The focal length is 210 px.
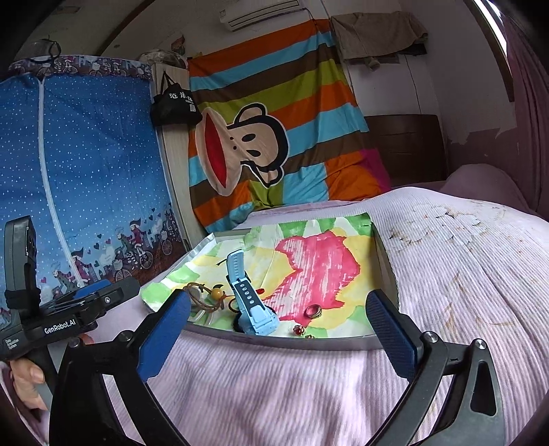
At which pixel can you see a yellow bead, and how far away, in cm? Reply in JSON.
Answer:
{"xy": [215, 293], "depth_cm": 28.5}

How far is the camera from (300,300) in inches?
10.80

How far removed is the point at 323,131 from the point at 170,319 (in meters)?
1.439

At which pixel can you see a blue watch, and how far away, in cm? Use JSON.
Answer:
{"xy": [250, 302], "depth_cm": 22.1}

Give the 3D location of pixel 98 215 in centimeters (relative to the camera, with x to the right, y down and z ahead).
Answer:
(-80.5, -7.2, 70.3)

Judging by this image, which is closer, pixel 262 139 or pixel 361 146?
pixel 361 146

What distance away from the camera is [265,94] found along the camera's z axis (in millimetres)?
1378

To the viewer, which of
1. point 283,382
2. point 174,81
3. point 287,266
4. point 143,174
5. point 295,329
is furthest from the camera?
point 174,81

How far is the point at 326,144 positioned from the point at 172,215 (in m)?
1.098

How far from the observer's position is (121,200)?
832mm

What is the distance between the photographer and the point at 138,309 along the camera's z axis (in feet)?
0.933

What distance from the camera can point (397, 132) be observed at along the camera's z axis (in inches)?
49.29

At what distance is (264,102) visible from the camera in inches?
55.02

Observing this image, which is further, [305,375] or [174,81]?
[174,81]

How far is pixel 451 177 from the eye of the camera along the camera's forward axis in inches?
31.16

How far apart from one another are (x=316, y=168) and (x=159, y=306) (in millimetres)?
1199

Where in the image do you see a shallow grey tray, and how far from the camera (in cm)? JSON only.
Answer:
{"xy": [384, 260], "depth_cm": 27.5}

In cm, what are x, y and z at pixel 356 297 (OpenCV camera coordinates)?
(10.6, 8.8, 25.5)

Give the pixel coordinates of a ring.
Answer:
(314, 311)

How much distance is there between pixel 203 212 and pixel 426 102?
1.927 meters

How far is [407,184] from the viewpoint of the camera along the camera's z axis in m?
1.322
